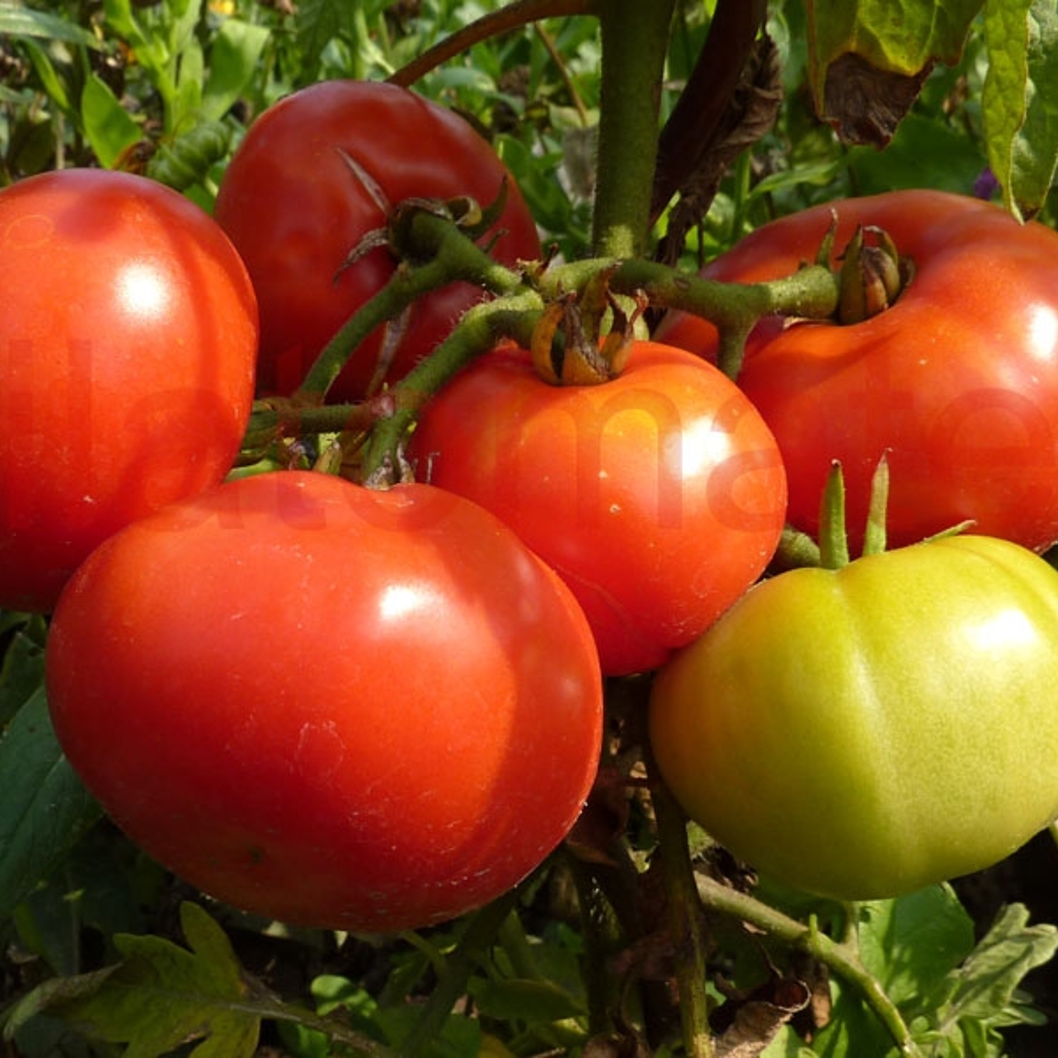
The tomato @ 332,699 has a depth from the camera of 0.31 m.
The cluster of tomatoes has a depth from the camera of 0.33 m.
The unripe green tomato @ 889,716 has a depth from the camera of 0.34 m.
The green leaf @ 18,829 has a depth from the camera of 0.39 m.
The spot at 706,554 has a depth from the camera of 0.34 m.
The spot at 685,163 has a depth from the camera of 0.42 m.
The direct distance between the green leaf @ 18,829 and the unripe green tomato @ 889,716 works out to 0.16 m.
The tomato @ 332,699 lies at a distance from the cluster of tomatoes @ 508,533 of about 0.04 m.
